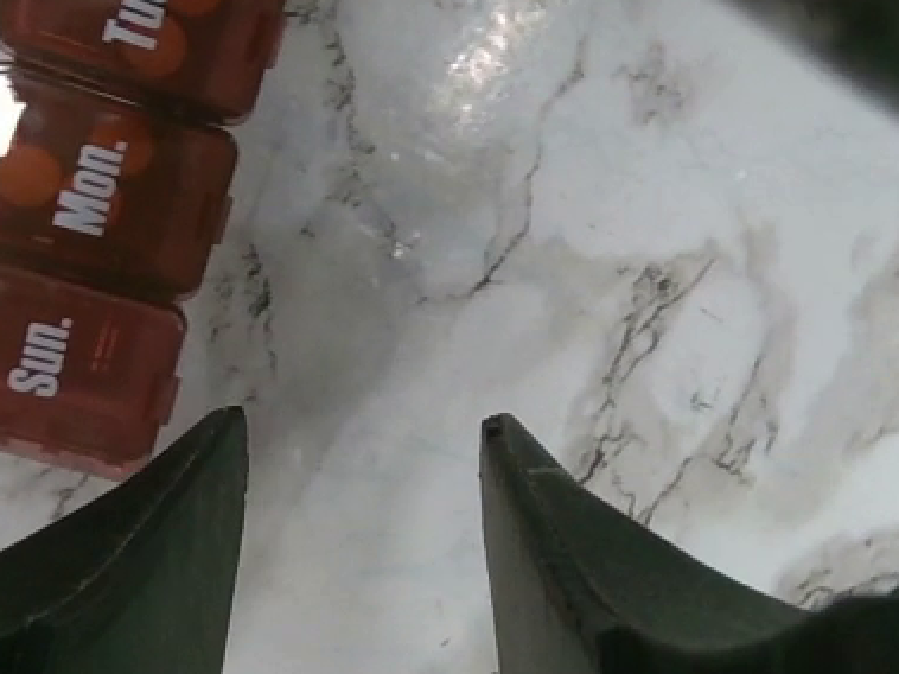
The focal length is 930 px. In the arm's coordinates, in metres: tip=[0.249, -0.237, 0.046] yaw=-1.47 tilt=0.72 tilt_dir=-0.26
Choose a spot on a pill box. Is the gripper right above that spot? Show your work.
Pill box: at (24, 361)
Spot straight below the gripper: (319, 375)
Offset right in the image ≈ -0.050 m
Offset up in the image ≈ 0.013 m
Image right, in the arm's axes = (cos(yaw), sin(yaw)) = (cos(-1.47), sin(-1.47)) = (0.101, -0.995)
Image up, in the arm's axes = (-sin(yaw), cos(yaw)) = (0.995, 0.101)
Move = offset right × image right + offset up × image up = -0.050 × (0.101, -0.995) + 0.013 × (0.995, 0.101) = (0.008, 0.051) m
New position = tip + move = (0.249, -0.237) + (0.008, 0.051) = (0.257, -0.186) m
Distance to move = √(0.008² + 0.051²) = 0.052 m
Lined up (within 0.02 m)? 0.052 ≥ 0.02, so no
